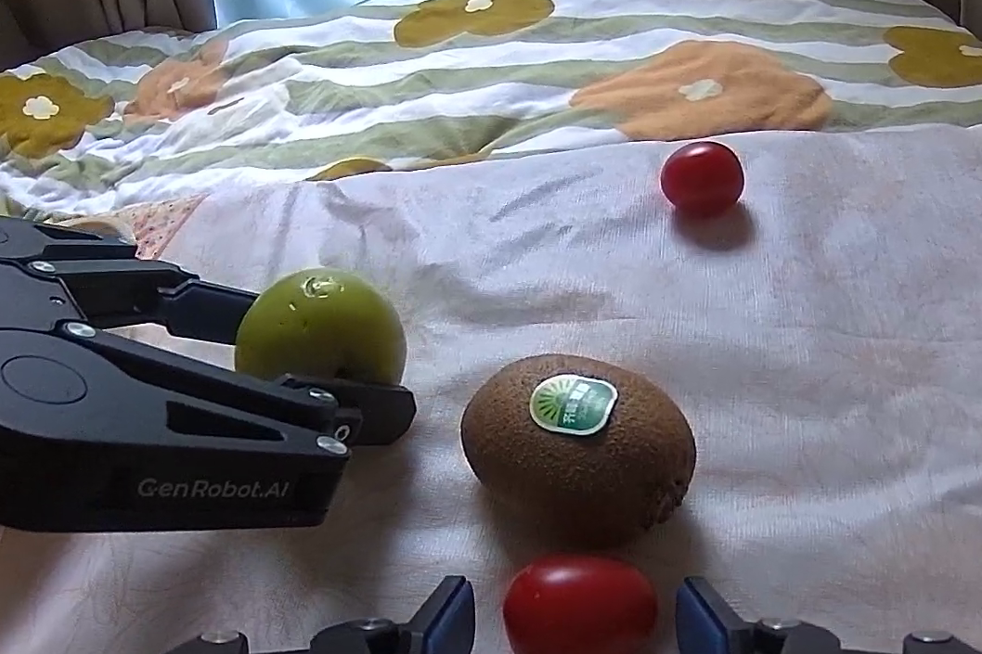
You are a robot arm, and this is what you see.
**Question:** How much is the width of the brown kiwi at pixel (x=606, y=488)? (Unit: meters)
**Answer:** 0.060m

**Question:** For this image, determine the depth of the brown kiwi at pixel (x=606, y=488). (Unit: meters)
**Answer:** 0.162m

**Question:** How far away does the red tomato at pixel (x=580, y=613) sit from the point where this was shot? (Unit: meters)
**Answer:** 0.146m

